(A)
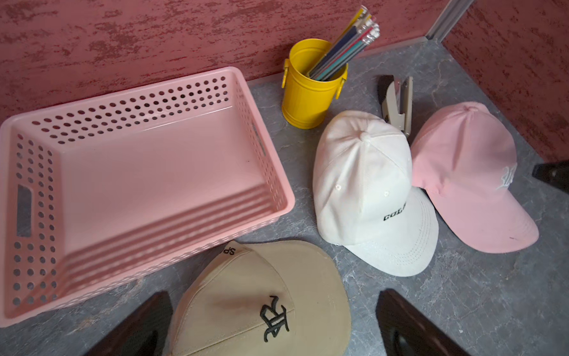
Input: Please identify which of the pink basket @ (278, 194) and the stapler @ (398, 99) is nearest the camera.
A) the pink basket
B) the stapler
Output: A)
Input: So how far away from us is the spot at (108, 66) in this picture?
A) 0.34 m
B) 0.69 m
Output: A)
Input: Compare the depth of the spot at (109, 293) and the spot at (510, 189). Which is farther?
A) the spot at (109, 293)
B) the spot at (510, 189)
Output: B)
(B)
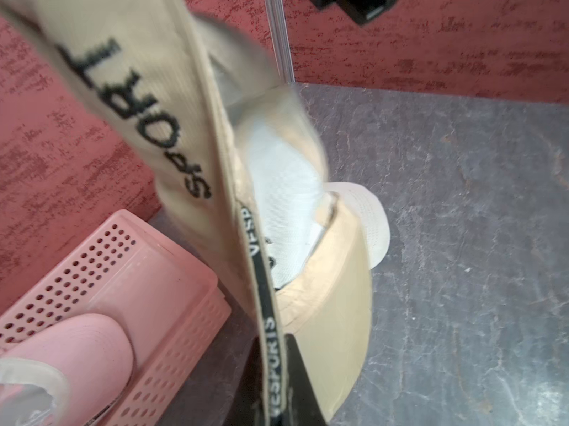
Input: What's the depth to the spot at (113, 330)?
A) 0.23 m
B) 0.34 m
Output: B)
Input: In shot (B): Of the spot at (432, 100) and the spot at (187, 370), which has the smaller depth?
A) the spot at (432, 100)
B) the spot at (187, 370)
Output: B)
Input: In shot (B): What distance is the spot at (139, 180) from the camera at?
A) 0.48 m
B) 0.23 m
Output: A)
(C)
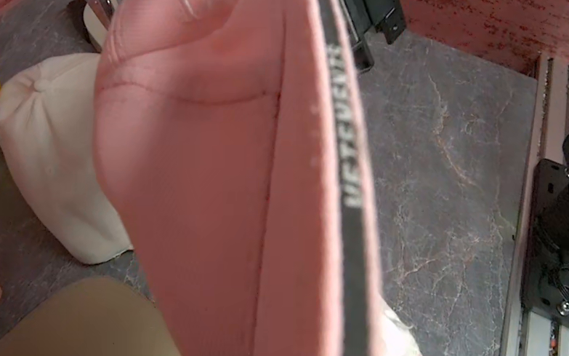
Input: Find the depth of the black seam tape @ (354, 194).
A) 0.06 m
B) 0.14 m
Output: A)
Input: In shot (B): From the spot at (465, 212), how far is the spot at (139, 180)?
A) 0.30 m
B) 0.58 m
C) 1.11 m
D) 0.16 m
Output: B)
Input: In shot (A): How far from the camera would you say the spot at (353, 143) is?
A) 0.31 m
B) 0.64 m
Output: A)
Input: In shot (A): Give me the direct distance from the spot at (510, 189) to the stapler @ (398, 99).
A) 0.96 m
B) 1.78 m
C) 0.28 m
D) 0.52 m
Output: C)
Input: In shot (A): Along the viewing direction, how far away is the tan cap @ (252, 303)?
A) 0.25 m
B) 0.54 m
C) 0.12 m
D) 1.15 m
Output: A)
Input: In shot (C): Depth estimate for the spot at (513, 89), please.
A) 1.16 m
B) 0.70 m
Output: B)
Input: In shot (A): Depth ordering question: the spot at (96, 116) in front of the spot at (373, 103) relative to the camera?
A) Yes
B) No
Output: A)
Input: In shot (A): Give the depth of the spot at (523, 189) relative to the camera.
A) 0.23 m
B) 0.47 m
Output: B)
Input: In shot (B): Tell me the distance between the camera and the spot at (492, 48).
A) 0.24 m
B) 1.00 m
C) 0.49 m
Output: C)
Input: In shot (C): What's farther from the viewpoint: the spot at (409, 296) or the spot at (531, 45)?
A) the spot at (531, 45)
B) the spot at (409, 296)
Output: A)
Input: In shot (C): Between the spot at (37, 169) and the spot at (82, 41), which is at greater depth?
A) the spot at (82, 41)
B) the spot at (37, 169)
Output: A)
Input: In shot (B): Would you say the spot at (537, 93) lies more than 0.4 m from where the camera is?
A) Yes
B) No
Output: A)
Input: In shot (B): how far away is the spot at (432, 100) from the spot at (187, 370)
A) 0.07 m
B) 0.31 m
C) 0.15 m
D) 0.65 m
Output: D)
